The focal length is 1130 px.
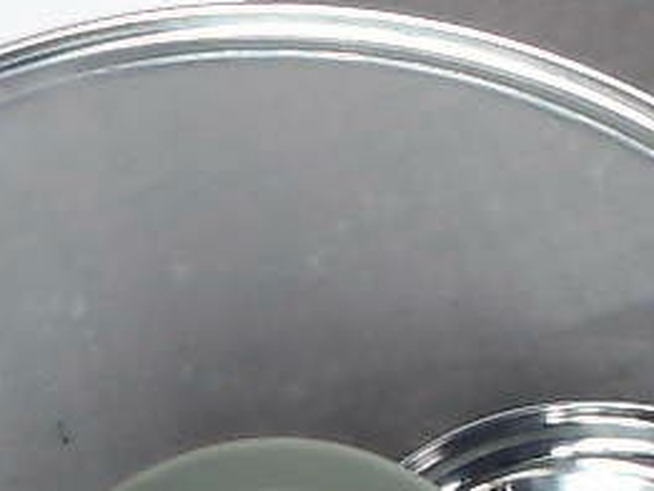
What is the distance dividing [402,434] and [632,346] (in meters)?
0.130

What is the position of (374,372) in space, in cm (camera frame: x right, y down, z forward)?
(2.6, 7.0, 62.8)

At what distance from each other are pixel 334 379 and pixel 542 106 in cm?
46.2

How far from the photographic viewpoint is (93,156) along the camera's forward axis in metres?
0.614

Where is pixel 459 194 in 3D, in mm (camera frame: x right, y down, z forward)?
(71, -27, 622)

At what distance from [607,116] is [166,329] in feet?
1.598

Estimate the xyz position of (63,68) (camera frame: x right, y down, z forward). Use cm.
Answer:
(-3.8, -2.5, 16.5)

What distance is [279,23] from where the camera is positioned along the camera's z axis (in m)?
0.164

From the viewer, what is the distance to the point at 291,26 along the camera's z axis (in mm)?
164

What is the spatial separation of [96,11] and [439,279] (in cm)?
32.1

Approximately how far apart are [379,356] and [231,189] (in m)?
0.123

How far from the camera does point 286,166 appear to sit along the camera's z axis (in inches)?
24.35

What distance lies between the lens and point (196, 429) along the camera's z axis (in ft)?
2.061

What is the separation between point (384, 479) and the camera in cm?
12.0

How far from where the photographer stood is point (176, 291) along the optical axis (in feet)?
2.087

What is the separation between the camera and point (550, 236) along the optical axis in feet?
2.031

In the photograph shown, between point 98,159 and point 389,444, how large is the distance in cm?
22.2

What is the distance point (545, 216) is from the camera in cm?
61.9
